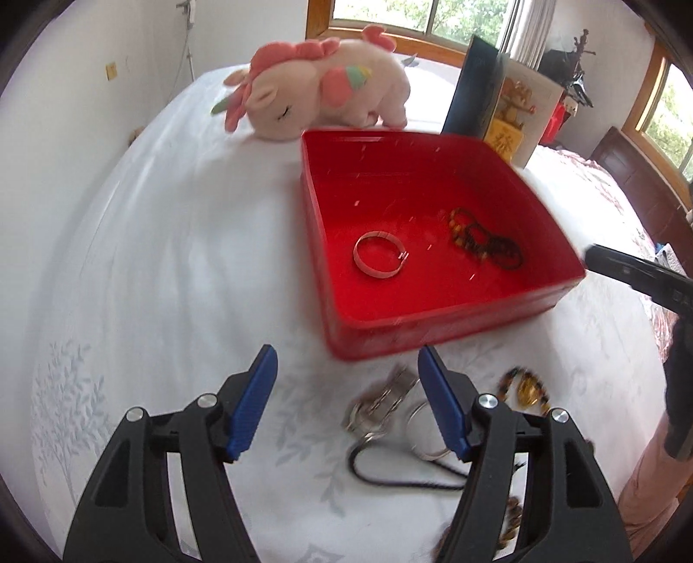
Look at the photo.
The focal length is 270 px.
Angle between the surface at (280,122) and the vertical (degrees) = 20
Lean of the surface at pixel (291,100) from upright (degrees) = 2
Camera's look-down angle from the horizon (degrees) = 57
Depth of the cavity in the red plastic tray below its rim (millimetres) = 66
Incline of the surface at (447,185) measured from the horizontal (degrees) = 2
